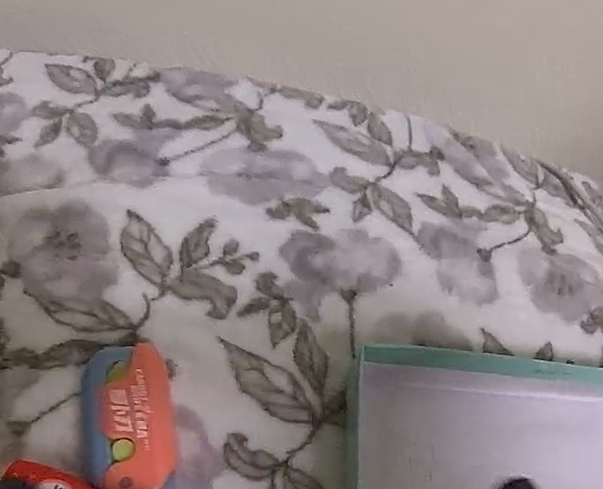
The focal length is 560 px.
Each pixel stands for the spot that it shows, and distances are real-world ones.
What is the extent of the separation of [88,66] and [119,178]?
129mm

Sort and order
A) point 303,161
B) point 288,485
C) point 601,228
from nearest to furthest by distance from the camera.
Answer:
point 288,485
point 303,161
point 601,228

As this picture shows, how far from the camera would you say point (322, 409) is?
260mm

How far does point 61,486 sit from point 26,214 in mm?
170

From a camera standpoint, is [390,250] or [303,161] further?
[303,161]

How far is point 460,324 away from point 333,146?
14.8cm

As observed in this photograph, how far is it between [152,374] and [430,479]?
0.458ft

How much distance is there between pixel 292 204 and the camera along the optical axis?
0.337 meters

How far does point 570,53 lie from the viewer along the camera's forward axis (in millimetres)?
381

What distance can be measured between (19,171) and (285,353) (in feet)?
0.668

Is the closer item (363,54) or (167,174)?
(167,174)

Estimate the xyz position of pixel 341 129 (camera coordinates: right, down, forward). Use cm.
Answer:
(2.9, -8.1, 38.9)

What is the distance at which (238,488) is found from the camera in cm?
22.9

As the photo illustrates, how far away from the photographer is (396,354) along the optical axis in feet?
0.843

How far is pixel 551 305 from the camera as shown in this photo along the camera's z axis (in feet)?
1.081

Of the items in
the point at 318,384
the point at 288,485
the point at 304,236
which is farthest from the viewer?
the point at 304,236

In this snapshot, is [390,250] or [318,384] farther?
[390,250]

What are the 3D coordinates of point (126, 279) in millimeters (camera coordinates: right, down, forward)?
(-92, 17, 285)

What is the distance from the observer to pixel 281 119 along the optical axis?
386mm

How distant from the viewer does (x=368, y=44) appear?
0.399 metres

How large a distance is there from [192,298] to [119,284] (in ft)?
0.130

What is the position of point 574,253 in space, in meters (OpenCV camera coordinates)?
(0.195, 0.001, 0.367)

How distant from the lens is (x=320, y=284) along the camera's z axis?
1.004ft
